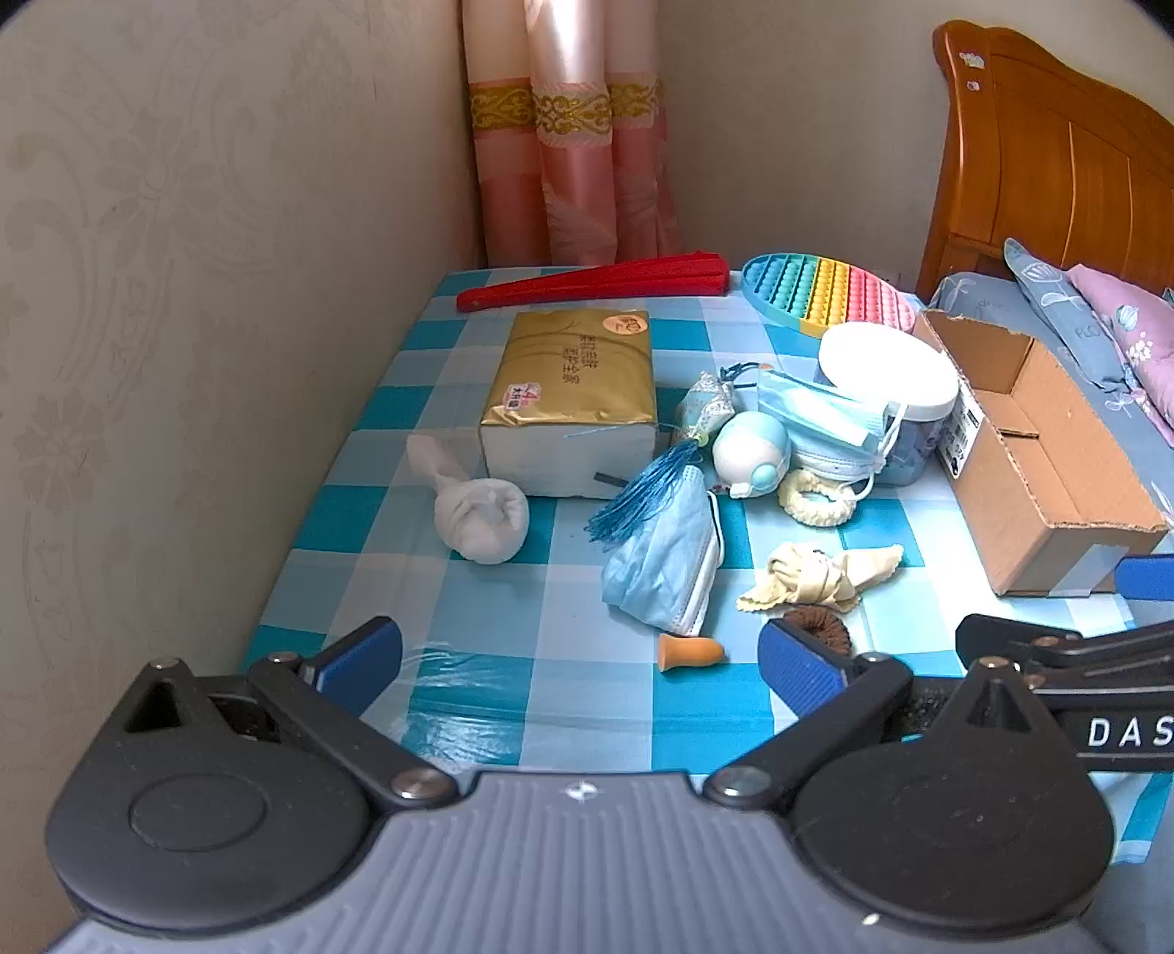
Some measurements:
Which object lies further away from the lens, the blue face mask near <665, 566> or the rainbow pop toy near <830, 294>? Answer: The rainbow pop toy
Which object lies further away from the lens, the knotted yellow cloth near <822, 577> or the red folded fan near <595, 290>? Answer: The red folded fan
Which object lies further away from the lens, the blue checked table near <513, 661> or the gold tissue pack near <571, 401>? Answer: The gold tissue pack
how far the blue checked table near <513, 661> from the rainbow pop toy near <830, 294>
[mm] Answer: 487 millimetres
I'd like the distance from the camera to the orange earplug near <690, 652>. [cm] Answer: 23.9 centimetres
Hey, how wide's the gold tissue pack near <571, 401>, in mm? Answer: 94 millimetres
